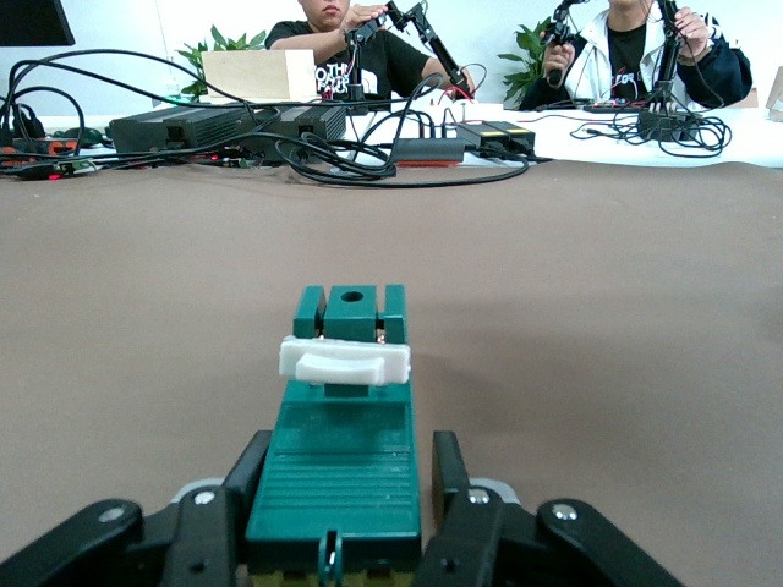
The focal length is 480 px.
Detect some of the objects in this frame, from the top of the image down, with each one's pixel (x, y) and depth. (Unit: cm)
- cardboard box: [247, 75]; 103.4 cm
- black power supply box: [328, 122]; 64.5 cm
- black power supply box: [174, 127]; 63.4 cm

